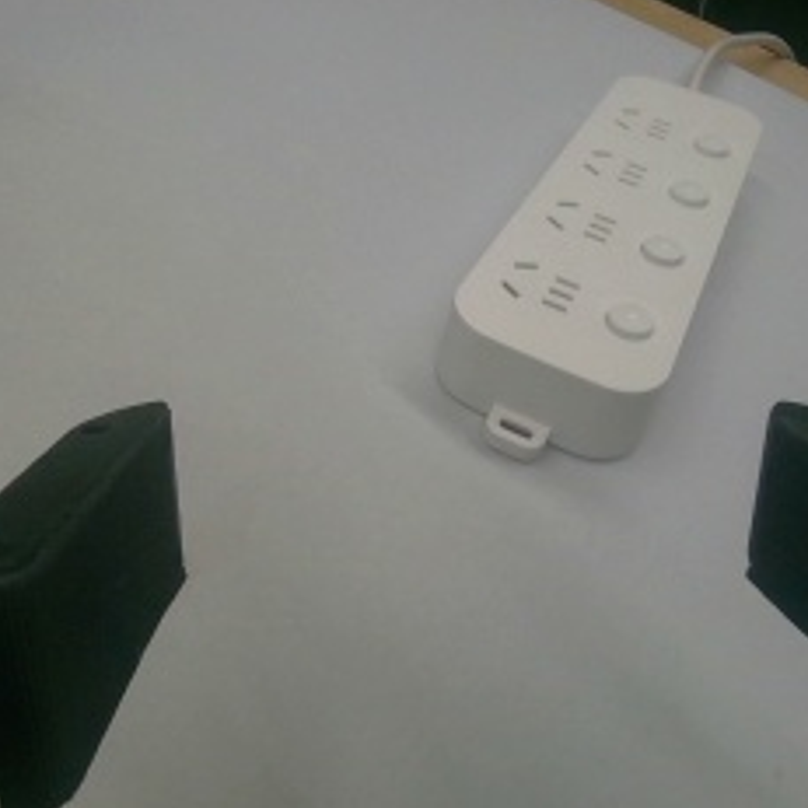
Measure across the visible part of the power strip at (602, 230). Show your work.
Real size ≈ 6.5 cm
Edge pixels: (524, 201), (707, 271)
Size in the image = √((707 - 524)² + (271 - 201)²) = 196 px
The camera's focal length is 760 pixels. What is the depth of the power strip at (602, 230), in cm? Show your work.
Distance = focal length × real size / size in the image = 760 × 6.5 / 196 = 25.2 cm
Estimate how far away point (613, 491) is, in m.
0.225
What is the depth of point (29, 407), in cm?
22.1
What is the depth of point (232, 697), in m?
0.173
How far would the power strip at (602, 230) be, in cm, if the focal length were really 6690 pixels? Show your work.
Distance = focal length × real size / size in the image = 6690 × 6.5 / 196 = 221.9 cm
